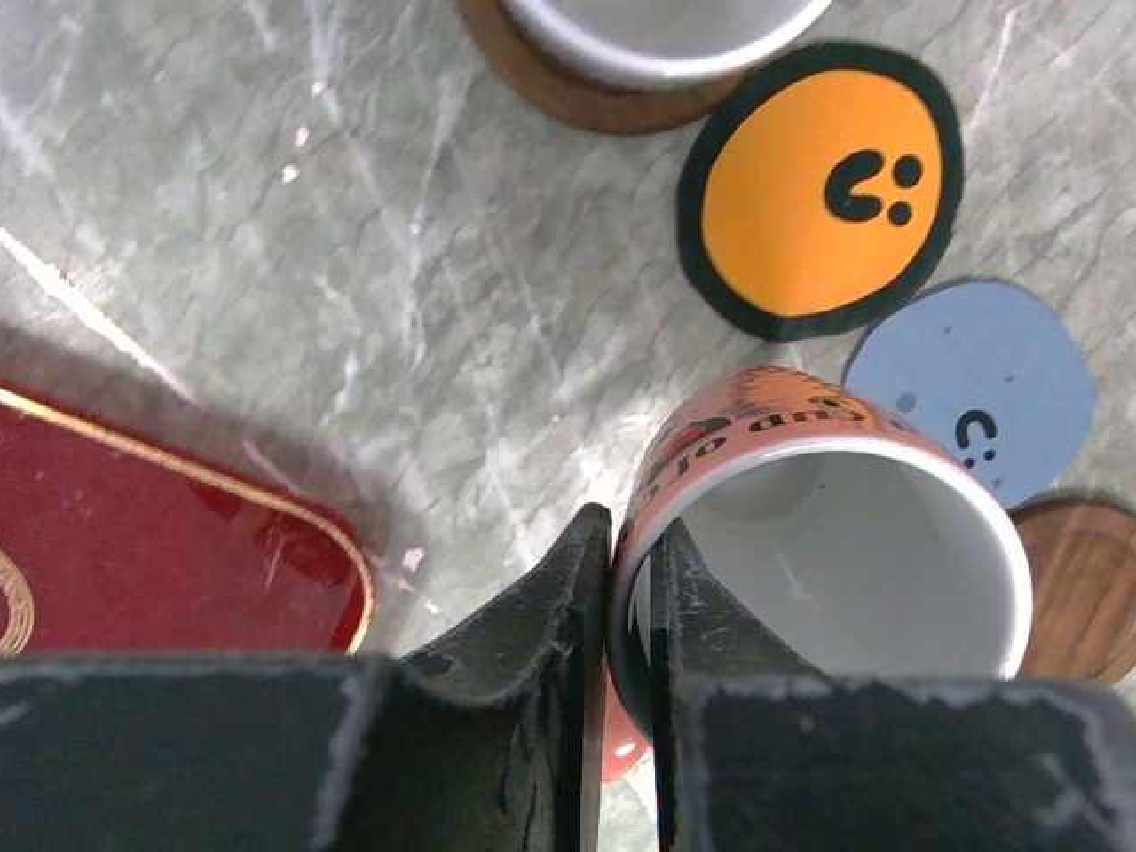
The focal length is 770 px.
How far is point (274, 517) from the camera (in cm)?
23.8
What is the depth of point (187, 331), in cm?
21.9
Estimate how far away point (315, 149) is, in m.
0.21
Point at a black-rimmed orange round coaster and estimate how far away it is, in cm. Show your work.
Pixel: (822, 169)
Edge pixels: (678, 191), (961, 191)
Size in pixels = 961 - 678 = 283 px
True size ≈ 8.6 cm
Depth = focal length * true size / size in pixels = 770 * 8.6 / 283 = 23.4 cm
